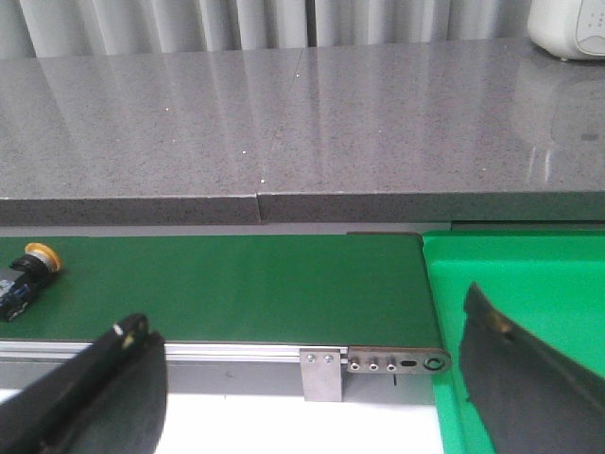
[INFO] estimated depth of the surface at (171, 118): 29.0 in
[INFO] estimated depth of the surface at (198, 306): 16.7 in
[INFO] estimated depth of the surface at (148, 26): 43.2 in
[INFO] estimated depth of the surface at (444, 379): 15.4 in
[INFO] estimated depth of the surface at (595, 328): 18.1 in
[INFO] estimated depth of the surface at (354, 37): 42.2 in
